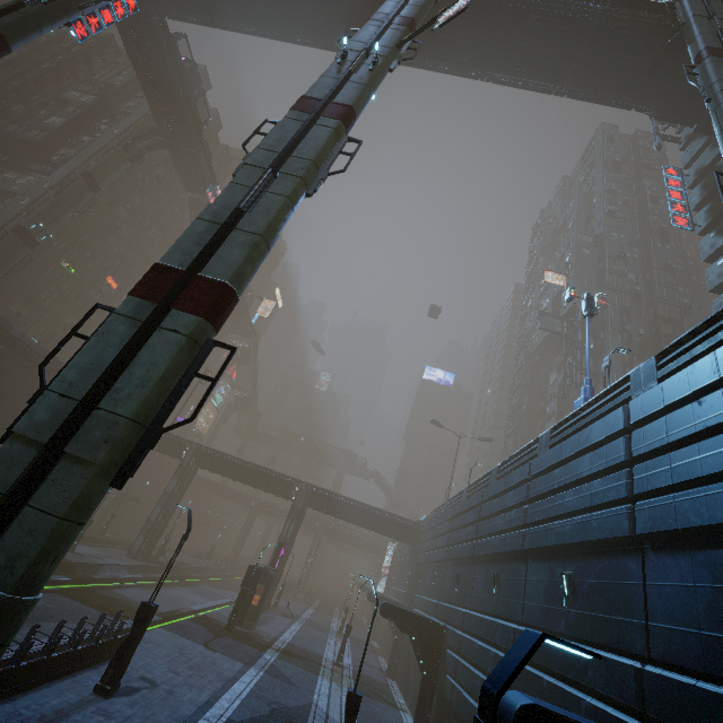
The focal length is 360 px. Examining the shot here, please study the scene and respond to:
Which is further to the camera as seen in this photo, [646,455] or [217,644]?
[217,644]

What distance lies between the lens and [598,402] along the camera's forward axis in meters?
12.5

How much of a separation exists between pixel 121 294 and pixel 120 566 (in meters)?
39.9

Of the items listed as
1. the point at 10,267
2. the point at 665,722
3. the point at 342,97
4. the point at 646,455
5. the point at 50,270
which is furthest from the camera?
the point at 50,270

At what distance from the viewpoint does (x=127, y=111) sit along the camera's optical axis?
48.1m

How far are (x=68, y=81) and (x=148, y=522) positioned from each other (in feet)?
198

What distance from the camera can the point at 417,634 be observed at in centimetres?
1928

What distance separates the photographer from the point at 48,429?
665 centimetres

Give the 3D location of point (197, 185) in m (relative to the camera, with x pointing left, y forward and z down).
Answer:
(21.90, 48.16, -23.40)

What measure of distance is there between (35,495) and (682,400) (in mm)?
13062

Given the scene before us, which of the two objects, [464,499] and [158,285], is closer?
[158,285]

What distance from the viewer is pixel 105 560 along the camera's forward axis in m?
30.3

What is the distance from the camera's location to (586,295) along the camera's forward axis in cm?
1845

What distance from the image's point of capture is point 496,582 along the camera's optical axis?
15.3 meters

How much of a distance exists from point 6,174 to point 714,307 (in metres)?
67.4

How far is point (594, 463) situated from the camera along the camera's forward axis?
10.7m

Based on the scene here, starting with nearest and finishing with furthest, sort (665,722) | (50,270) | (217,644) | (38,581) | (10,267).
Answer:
(38,581) < (665,722) < (217,644) < (10,267) < (50,270)

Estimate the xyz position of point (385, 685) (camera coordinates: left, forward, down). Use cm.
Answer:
(-171, 2552, 2284)

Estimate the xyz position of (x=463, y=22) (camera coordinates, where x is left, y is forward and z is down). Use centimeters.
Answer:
(-752, 2658, -2496)

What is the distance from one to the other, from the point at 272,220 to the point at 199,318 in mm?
3603

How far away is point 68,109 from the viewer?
4528 centimetres

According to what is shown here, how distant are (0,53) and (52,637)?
2244 cm

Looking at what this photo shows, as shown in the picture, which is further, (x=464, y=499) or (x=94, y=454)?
(x=464, y=499)
